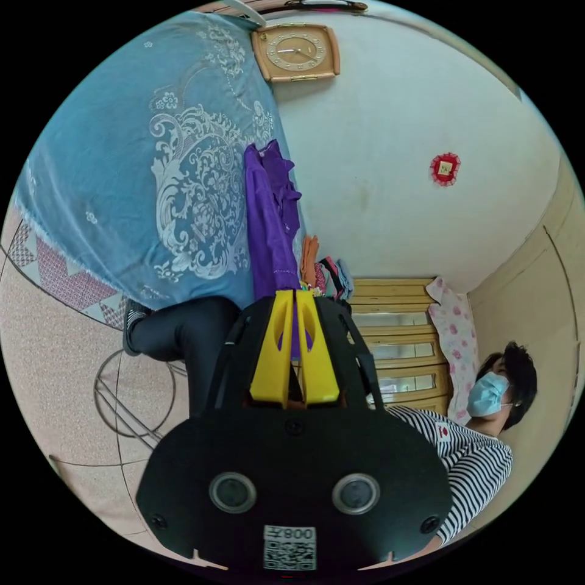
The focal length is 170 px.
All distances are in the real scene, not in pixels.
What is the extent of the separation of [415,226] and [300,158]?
150.2cm

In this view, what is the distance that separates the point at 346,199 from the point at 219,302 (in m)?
1.60

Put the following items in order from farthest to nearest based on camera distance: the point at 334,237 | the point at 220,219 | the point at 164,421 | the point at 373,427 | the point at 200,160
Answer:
the point at 334,237 → the point at 164,421 → the point at 220,219 → the point at 200,160 → the point at 373,427

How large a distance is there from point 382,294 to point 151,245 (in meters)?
2.83

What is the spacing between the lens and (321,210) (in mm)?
1638

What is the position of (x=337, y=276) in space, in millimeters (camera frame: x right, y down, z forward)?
(571, -296, 2266)

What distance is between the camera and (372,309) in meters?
2.48

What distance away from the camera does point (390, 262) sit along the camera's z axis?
2304 mm

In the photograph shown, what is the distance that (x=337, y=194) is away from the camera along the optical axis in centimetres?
143.6

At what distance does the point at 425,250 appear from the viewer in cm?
195.0

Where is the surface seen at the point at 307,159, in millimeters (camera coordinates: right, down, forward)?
(102, -1141, 1144)

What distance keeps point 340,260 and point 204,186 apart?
224.6 centimetres

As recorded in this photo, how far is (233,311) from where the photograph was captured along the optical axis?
0.45 m

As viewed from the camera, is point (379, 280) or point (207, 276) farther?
point (379, 280)

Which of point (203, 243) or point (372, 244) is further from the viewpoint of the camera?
point (372, 244)

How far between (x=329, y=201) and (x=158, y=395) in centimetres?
213.9

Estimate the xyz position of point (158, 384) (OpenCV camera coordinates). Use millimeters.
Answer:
(-882, 560, 809)

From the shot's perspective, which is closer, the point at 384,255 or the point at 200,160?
the point at 200,160

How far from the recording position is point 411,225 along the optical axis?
1.62m

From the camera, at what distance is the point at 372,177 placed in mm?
1220

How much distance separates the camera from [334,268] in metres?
2.31

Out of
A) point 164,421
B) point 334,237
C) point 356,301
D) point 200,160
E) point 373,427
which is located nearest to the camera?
point 373,427

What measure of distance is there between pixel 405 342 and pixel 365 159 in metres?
2.38
